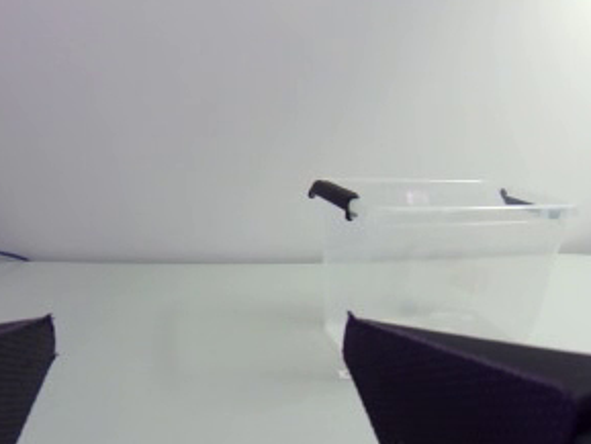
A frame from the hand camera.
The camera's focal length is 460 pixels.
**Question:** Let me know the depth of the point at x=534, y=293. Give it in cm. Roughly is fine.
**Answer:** The camera is 48 centimetres from the point at x=534, y=293.

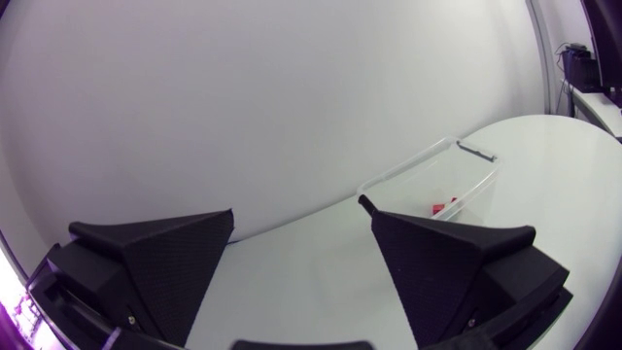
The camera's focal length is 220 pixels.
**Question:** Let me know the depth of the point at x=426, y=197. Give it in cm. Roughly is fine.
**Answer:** The camera is 50 centimetres from the point at x=426, y=197.

